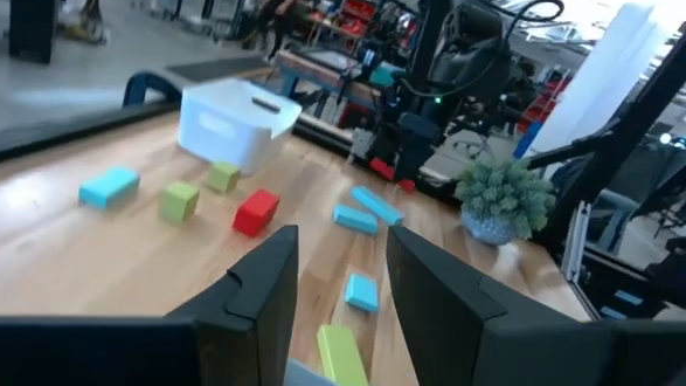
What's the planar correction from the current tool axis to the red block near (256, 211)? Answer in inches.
In the end effector's frame, pointing the fingers straight at the red block near (256, 211) calls for a shift of 2.9 inches left and 4.6 inches down.
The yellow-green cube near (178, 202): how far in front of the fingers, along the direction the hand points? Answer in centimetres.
Something like 25.6 centimetres.
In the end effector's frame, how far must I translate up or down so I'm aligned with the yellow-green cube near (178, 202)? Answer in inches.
Go 3.9 inches down.
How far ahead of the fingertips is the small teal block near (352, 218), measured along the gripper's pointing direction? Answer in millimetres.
Close to 367 millimetres.
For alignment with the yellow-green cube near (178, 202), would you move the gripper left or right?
Looks like left.
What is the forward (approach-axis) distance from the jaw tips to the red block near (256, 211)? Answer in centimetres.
Around 27.8 centimetres forward.
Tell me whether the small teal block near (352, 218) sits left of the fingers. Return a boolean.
false
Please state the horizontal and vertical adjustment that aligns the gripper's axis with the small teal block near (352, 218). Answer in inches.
It's 1.5 inches right and 6.6 inches down in the gripper's frame.
